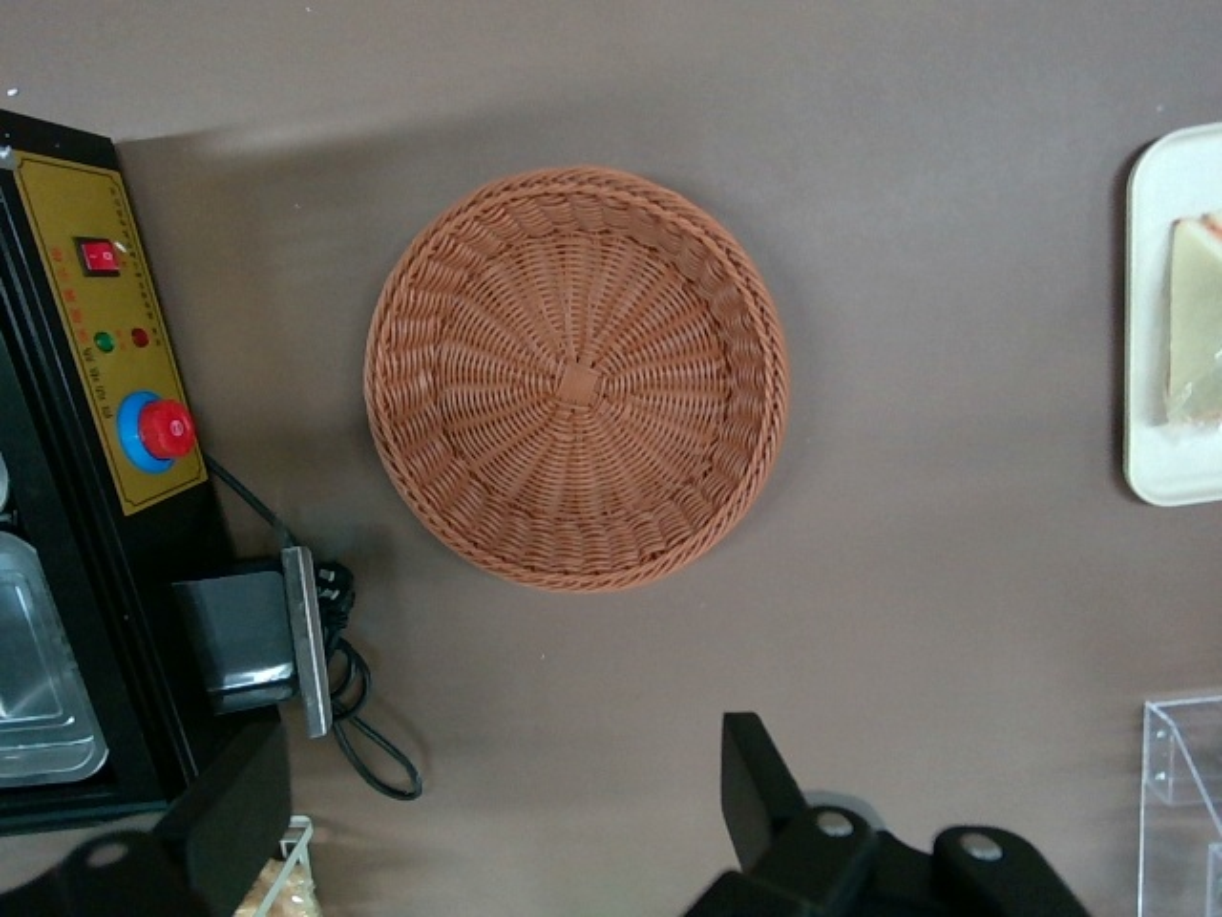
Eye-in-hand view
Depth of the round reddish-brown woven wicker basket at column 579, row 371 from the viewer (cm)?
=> roughly 54.7 cm
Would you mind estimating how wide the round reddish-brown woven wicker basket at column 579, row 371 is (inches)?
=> roughly 11.4 in
